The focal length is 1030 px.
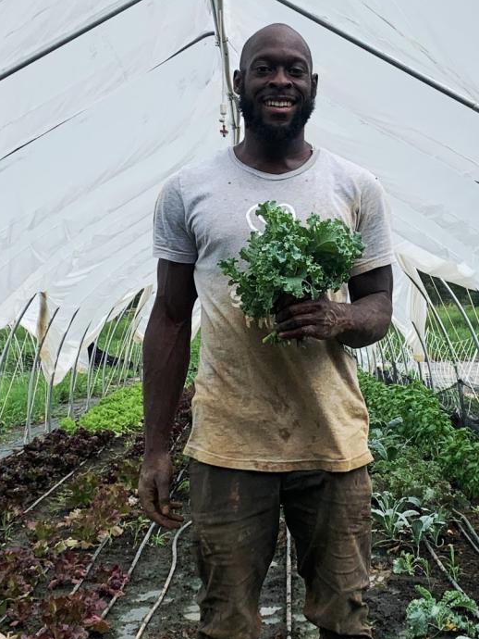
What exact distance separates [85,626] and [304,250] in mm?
3419

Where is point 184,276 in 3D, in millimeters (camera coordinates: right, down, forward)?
(-167, -132, 3162)

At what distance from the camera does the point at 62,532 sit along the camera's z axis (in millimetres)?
8205

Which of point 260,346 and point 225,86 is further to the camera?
point 225,86

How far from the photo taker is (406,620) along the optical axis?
576 cm

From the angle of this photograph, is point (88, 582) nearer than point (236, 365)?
No

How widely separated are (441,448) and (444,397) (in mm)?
5968

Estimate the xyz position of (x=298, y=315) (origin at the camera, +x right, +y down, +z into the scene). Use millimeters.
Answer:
(158, -11, 2769)

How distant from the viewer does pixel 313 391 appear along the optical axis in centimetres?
292

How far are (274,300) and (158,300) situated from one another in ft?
1.77

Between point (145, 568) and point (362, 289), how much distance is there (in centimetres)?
477

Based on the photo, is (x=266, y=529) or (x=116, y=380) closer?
(x=266, y=529)

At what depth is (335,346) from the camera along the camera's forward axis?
2.97 m

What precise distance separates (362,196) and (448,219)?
16.2 ft

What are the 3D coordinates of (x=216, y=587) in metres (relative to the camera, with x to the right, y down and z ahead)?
(-0.06, 0.75, 2.92)

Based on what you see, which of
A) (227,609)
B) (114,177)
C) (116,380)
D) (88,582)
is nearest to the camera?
(227,609)

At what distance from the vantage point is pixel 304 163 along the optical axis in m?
3.13

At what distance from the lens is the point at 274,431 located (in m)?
2.93

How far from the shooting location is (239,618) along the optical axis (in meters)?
2.91

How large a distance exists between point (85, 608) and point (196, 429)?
301cm

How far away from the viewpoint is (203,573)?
2947 millimetres

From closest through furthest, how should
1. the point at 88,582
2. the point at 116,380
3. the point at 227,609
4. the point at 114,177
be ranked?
the point at 227,609
the point at 88,582
the point at 114,177
the point at 116,380

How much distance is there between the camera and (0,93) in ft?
18.7
